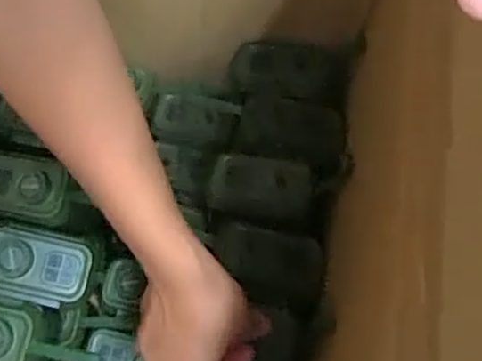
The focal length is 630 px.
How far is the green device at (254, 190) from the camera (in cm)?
51.1
